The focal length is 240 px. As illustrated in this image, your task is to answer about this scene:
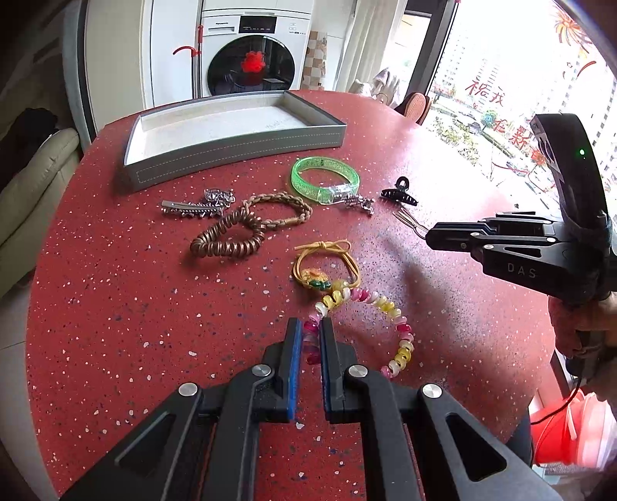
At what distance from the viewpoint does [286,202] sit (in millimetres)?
223

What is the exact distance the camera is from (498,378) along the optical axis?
0.144 metres

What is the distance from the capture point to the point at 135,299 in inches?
5.57

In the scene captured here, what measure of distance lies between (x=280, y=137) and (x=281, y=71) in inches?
47.80

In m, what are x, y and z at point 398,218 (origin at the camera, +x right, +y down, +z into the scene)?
(0.093, -0.048, 0.239)

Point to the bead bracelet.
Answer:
(386, 305)

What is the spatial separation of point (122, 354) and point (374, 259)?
21.3cm

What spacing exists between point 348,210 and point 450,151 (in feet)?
1.309

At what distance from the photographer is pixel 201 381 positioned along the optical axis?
121 millimetres

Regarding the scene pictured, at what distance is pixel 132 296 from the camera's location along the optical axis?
142 millimetres

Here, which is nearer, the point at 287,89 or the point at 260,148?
the point at 260,148

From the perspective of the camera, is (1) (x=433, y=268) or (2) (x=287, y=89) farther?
(2) (x=287, y=89)

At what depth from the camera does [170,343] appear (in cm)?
13.0

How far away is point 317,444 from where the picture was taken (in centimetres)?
11.0

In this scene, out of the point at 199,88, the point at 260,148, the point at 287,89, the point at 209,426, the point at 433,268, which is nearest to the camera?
the point at 209,426

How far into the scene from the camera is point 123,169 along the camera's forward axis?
0.232 meters

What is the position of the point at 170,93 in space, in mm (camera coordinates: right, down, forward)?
(-755, -914, 863)

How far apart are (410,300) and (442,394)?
0.125 m
